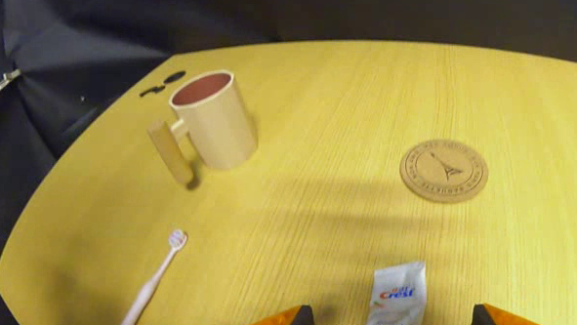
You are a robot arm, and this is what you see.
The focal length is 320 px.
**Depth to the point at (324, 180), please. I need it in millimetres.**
338 mm

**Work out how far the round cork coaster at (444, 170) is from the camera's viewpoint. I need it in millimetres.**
303 mm

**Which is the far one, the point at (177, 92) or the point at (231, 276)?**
the point at (177, 92)

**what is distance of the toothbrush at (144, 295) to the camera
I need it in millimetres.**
276 mm

